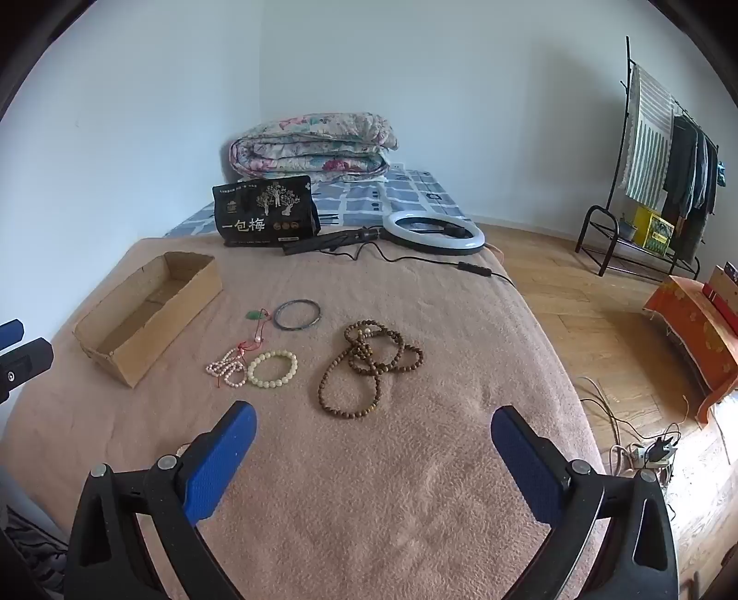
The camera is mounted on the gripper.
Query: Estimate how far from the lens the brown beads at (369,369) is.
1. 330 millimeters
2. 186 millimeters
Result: 1
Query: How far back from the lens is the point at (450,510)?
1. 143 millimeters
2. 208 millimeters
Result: 2
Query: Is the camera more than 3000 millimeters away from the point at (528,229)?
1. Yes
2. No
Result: 2
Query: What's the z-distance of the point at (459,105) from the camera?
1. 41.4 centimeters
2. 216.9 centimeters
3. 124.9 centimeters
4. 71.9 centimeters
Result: 3
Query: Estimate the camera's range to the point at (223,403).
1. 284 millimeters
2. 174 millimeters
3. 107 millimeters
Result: 1
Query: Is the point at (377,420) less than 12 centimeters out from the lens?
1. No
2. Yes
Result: 1
